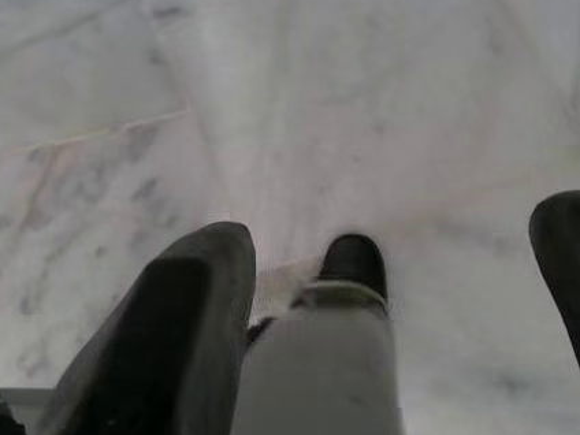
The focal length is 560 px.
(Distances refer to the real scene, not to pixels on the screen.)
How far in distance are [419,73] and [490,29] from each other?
9.2 centimetres

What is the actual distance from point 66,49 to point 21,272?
0.290 m

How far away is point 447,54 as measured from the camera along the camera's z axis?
2.010ft

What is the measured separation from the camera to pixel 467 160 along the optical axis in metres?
0.616

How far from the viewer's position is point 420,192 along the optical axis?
627 mm

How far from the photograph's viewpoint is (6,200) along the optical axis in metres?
0.724

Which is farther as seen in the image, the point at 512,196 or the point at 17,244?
the point at 17,244

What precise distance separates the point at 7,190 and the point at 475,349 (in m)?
0.612

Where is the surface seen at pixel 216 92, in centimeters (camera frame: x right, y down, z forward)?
(-8.8, -15.1, 66.5)

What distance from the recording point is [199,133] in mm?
672

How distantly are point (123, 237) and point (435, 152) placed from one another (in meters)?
0.393

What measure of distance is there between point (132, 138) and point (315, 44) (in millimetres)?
253

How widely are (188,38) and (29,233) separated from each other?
320mm

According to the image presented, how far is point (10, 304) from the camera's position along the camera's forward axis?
2.395 ft

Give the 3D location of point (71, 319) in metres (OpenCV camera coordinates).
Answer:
(-0.277, 0.129, 0.715)

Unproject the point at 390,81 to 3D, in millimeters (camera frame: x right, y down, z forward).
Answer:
(116, -157, 627)

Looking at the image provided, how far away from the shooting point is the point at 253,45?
0.653 m

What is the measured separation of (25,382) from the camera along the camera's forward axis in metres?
0.731

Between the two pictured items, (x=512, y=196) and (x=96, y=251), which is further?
(x=96, y=251)

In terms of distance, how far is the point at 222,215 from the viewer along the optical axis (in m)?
0.672

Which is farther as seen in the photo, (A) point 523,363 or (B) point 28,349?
(B) point 28,349
